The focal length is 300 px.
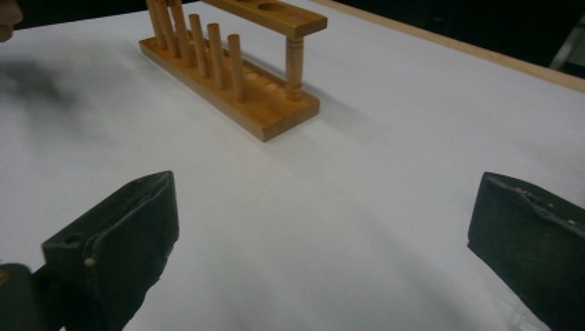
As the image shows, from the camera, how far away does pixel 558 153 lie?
0.246 meters

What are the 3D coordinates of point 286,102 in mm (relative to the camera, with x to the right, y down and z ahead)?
(-5, -55, 266)

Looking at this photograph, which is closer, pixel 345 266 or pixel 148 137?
pixel 345 266

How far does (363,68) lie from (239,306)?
11.81 inches

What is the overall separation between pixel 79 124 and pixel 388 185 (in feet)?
0.864

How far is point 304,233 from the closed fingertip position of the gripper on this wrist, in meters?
0.079

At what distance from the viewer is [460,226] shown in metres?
0.189

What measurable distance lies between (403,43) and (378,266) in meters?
0.353

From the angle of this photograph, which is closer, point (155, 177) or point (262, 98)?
point (155, 177)

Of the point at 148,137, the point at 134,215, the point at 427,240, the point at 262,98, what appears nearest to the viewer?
the point at 134,215

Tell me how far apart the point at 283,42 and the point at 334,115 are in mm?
186

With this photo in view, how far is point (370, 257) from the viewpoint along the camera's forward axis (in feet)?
0.567

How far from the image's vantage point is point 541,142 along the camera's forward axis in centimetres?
25.6

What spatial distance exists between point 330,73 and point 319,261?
0.239m

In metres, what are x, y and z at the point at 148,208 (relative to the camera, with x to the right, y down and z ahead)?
(-0.034, 0.010, 0.070)

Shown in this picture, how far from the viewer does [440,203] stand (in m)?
0.204

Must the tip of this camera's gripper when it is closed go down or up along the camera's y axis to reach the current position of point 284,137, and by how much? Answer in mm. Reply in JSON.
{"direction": "up", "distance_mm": 30}

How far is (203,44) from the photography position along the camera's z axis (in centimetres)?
27.5

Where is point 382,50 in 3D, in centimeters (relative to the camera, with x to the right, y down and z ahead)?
(12.0, -15.3, 39.7)

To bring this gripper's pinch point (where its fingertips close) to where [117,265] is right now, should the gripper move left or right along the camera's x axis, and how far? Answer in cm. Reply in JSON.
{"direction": "left", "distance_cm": 4.4}

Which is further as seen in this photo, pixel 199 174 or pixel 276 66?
pixel 276 66

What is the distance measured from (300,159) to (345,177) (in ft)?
0.125

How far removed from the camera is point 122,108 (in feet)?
0.923

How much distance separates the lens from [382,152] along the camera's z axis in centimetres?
24.3

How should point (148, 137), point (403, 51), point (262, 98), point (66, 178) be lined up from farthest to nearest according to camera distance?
point (403, 51), point (262, 98), point (148, 137), point (66, 178)

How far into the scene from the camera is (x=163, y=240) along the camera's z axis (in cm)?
7.8

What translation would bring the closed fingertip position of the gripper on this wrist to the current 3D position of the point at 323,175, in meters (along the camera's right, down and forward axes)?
(0.014, 0.001, 0.109)
